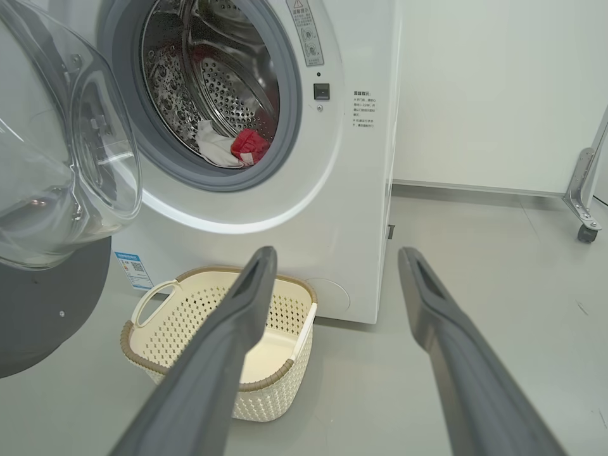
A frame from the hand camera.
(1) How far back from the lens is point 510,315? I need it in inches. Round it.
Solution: around 25 inches
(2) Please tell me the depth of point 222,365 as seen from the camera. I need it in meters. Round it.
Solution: around 0.07 meters
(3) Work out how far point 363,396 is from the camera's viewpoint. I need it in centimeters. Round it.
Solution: around 51 centimeters
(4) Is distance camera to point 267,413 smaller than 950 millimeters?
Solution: yes
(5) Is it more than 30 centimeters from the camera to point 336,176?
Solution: yes
